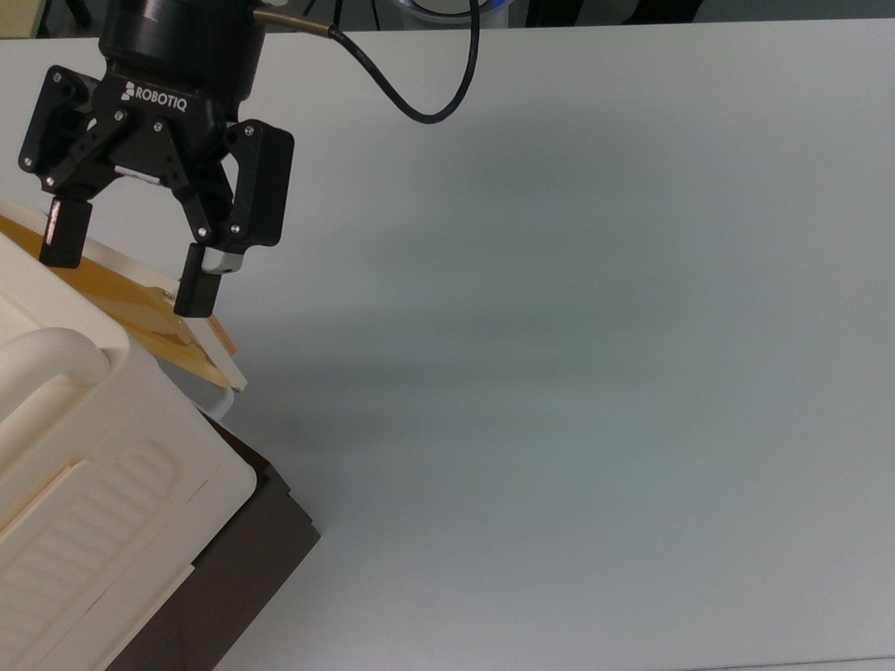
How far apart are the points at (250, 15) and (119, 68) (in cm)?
7.3
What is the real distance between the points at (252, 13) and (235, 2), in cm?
1.6
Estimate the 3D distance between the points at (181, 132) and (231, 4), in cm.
6.7
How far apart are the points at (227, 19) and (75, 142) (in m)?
0.10
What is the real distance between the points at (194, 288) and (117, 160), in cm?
7.9
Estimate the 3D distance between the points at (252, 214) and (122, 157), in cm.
8.2
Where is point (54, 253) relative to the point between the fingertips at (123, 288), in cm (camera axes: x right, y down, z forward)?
-3.9, -1.9, 0.5
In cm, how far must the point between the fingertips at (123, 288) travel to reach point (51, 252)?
4.4
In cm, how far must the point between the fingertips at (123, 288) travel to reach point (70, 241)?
4.5
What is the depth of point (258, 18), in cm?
42.0
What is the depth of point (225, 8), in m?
0.40
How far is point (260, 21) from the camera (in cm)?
42.1
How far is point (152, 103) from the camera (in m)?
0.42
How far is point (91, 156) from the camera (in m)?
0.43
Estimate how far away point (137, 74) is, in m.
0.42
